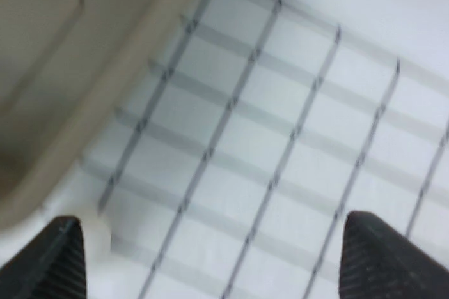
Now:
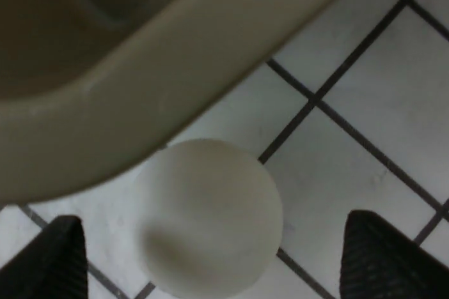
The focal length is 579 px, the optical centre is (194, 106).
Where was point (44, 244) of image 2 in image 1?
on the gripper
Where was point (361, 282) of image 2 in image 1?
on the gripper
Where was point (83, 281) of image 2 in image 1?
on the gripper
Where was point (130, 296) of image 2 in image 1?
out of view
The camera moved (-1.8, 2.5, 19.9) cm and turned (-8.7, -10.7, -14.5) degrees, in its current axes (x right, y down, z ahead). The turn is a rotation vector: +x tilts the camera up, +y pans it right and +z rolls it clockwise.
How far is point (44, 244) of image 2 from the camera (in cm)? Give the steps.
Match in image 1: it moves with the camera, so can't triangulate
Depth ≈ 10.0 cm
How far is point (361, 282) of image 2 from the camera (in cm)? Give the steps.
Match in image 1: it moves with the camera, so can't triangulate
Depth ≈ 10.6 cm
